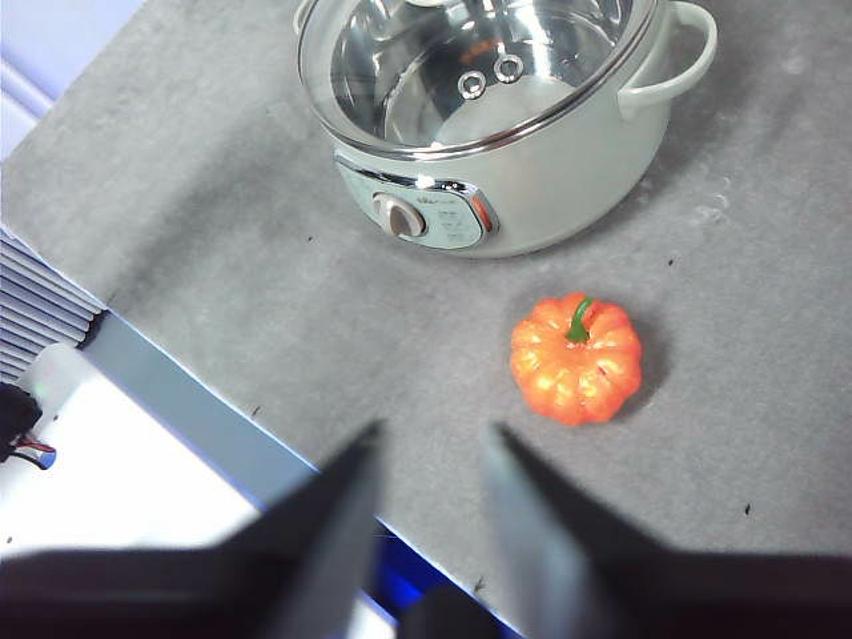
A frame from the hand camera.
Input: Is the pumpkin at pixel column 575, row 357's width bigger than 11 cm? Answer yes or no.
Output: No.
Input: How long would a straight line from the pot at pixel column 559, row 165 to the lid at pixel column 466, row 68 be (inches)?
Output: Approx. 8.1 in.
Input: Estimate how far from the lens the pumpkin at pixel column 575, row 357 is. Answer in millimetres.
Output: Approx. 353 mm.
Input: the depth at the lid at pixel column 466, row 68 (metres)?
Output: Approx. 0.515 m.
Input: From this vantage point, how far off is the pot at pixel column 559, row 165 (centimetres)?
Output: Approx. 35.8 cm.
